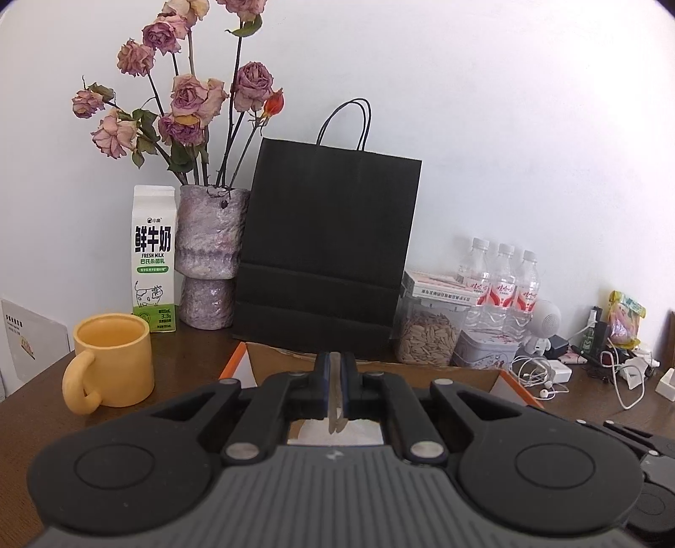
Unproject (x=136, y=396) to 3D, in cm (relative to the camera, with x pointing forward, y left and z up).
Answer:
(27.9, 21.9, -12.6)

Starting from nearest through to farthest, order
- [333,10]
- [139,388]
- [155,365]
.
[139,388] → [155,365] → [333,10]

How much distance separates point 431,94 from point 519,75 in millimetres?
240

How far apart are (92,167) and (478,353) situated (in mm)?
901

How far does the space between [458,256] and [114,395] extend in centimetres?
60.2

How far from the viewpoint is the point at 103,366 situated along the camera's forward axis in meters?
0.24

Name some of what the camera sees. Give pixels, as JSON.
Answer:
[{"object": "thin pale strip", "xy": [335, 415]}]

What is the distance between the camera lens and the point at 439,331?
49.1cm

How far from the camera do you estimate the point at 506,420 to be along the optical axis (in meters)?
0.06

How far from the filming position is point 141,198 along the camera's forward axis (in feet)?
1.32

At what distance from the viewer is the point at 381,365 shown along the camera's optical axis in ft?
1.14

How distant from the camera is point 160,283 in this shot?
0.44m

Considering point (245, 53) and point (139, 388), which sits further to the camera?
point (245, 53)

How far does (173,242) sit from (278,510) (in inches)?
18.58

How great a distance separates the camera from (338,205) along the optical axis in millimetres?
463

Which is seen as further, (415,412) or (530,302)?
(530,302)

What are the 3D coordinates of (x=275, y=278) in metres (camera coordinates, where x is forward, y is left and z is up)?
(0.484, 0.094, 0.005)

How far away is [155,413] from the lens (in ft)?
0.23
